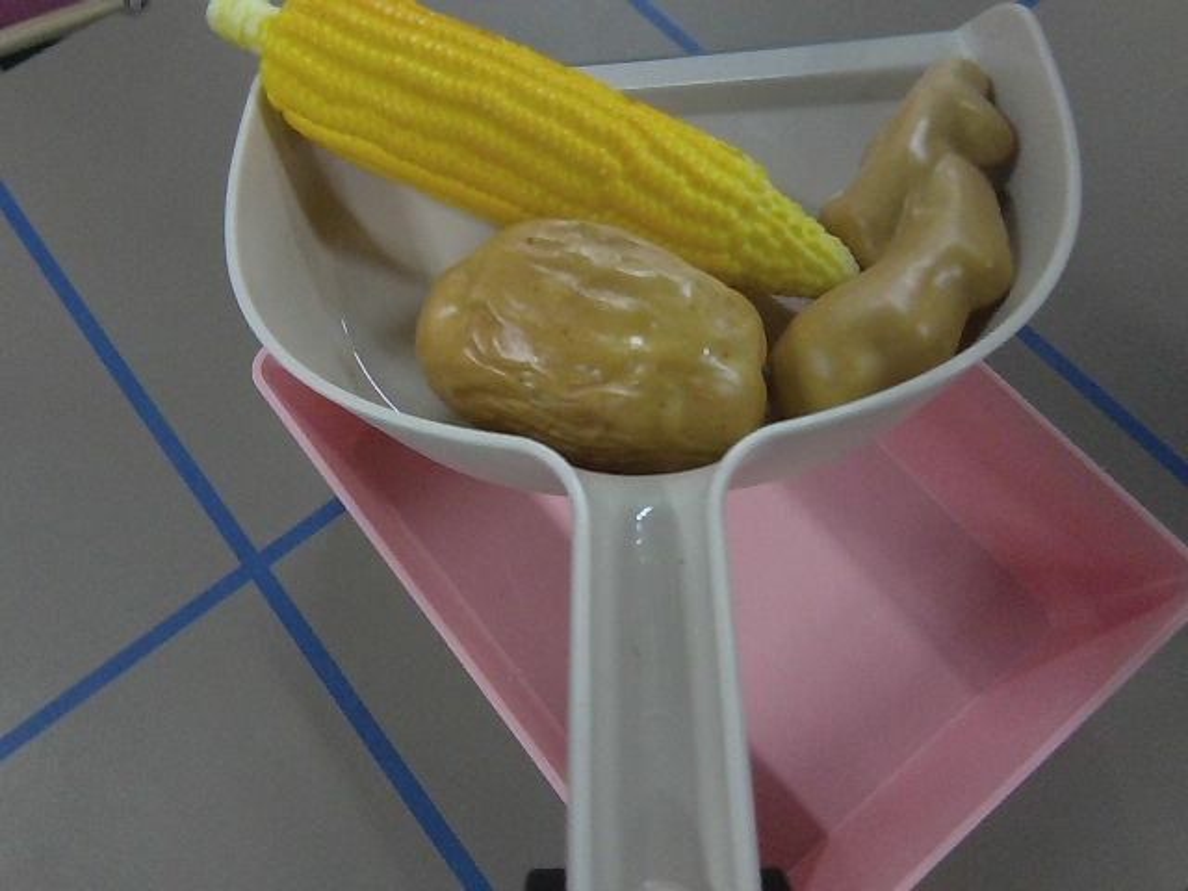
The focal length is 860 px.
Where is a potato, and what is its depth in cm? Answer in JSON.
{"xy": [570, 335], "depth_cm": 17.9}
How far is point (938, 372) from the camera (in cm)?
16.4
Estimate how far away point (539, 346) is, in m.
0.181
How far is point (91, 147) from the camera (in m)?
0.526
